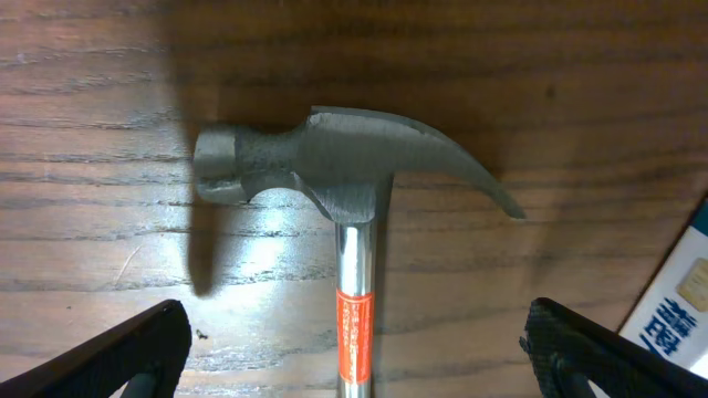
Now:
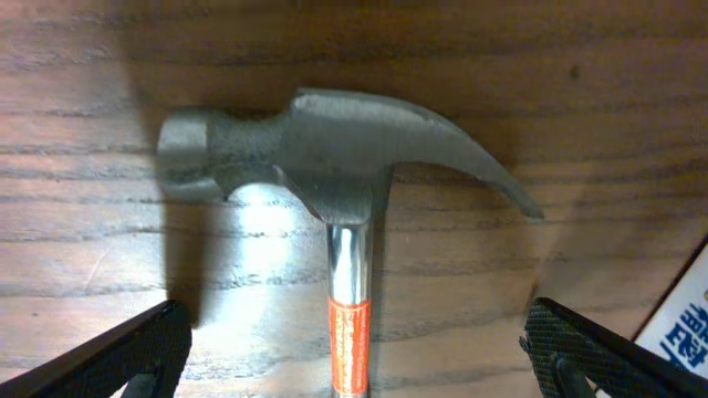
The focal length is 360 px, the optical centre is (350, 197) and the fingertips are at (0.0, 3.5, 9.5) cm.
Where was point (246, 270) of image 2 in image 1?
[261, 267]
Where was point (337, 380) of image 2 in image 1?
[344, 369]
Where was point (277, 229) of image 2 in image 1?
[290, 229]
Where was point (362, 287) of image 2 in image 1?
[367, 281]
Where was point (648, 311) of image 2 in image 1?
[629, 305]
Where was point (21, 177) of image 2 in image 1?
[67, 183]
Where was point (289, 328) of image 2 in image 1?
[299, 322]
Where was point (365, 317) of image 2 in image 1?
[370, 308]
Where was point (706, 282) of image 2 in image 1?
[677, 278]
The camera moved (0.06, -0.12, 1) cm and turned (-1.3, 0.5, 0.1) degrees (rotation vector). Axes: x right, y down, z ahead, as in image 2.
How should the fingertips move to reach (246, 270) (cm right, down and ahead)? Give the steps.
Match in image 1: (261, 267)
Lens distortion: small
Corrected for the turn = (261, 267) rotated by (1.3, -0.5, -0.1) degrees = (258, 259)
Disparity in x = 258 - 246 = 12 px
Pixels from centre = 258 - 350 = -92 px
Depth = (focal length × move right - pixels from centre × move ahead) / disparity = (360 × 0.06 - (-92) × 1) / 12 = (21.6 - (-92)) / 12 = 113.6 / 12 = 9.5 cm
Right of the camera = (x - centre x) × depth / focal length = (246 - 350) × 9.5 / 360 = -2.7 cm
Down from the camera = (y - centre y) × depth / focal length = (270 - 197) × 9.5 / 360 = 1.9 cm
Offset = (right, down, depth) - fingertips = (-2.7, 1.9, 9.5) - (0.0, 3.5, 9.5) = (-2.7, -1.6, 0.0) cm
Between the fingers? maybe
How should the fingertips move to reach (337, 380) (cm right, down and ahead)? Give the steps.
Match in image 1: (344, 369)
Lens distortion: small
Corrected for the turn = (344, 369) rotated by (1.3, -0.5, -0.1) degrees = (341, 359)
Disparity in y = 359 - 380 = -21 px
Pixels from centre = 359 - 197 = 162 px
Depth = (focal length × move down - pixels from centre × move ahead) / disparity = (360 × (-0.12) - 162 × 1) / (-21) = (-43.2 - 162) / (-21) = -205.2 / (-21) = 9.8 cm
Right of the camera = (x - centre x) × depth / focal length = (337 - 350) × 9.8 / 360 = -0.4 cm
Down from the camera = (y - centre y) × depth / focal length = (380 - 197) × 9.8 / 360 = 5.0 cm
Offset = (right, down, depth) - fingertips = (-0.4, 5.0, 9.8) - (0.0, 3.5, 9.5) = (-0.4, 1.5, 0.3) cm
Between the fingers? maybe
